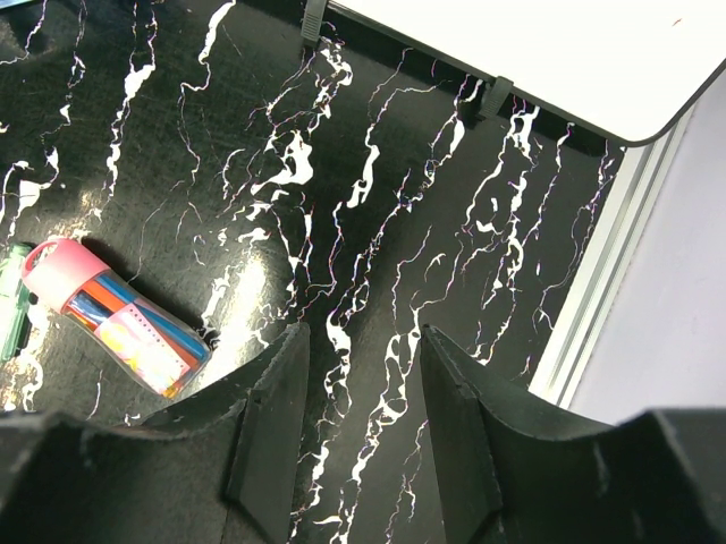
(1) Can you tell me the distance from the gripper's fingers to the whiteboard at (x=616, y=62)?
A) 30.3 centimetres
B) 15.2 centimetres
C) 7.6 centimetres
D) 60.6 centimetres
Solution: A) 30.3 centimetres
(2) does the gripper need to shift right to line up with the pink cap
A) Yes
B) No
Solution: B) No
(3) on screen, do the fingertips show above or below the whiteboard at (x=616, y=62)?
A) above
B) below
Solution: B) below
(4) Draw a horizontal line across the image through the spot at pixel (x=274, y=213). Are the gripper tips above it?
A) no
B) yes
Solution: A) no
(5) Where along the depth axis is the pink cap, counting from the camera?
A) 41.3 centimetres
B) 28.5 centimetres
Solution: B) 28.5 centimetres
